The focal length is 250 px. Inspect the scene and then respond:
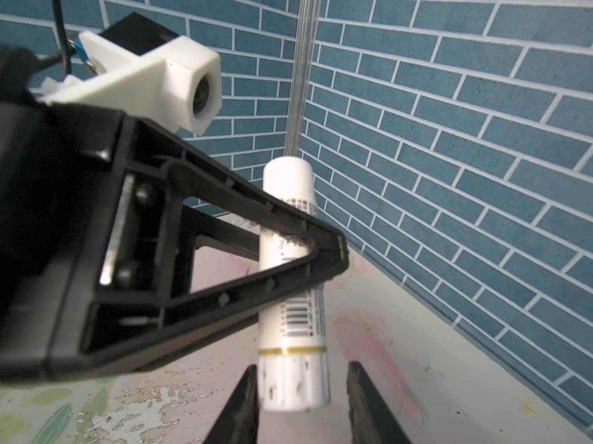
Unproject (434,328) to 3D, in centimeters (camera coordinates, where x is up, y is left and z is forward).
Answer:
(-19.0, -26.2, 46.5)

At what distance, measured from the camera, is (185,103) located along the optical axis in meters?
0.120

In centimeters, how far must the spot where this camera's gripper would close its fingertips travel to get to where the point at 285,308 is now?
2.8

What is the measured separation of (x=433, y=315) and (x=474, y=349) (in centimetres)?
8.1

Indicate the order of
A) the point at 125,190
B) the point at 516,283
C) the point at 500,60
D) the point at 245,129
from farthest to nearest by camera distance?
the point at 245,129, the point at 516,283, the point at 500,60, the point at 125,190

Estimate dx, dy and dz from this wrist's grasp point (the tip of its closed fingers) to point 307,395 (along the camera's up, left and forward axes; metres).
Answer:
(0.003, -0.003, -0.016)

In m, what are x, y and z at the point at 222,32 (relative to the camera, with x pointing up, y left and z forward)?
(0.352, 0.147, 0.516)

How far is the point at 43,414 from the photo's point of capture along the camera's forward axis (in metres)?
0.283

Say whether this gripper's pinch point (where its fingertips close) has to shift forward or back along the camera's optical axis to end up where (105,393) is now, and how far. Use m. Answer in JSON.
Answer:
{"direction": "forward", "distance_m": 0.216}

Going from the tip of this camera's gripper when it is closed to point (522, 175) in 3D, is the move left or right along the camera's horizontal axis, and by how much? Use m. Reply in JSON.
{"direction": "right", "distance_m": 0.341}

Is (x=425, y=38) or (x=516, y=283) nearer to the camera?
(x=516, y=283)

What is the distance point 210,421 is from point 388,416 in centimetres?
32.2

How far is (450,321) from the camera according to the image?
1.678ft

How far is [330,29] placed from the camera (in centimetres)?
58.2

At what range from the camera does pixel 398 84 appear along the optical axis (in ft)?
1.613

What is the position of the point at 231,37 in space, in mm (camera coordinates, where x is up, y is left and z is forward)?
(352, 133, 531)

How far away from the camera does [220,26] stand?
1.674 ft

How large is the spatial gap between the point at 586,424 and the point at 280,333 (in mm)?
613

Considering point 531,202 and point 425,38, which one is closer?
point 531,202

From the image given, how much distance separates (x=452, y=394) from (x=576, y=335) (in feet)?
0.668

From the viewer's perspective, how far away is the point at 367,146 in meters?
0.576

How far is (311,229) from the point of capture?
0.095m

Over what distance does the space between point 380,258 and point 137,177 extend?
61.1 cm

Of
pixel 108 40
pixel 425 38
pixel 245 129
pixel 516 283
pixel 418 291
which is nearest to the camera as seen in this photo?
pixel 108 40

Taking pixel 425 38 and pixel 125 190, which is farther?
pixel 425 38

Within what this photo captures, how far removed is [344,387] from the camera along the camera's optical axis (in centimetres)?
35.5

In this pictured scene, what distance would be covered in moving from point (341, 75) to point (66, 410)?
27.87 inches
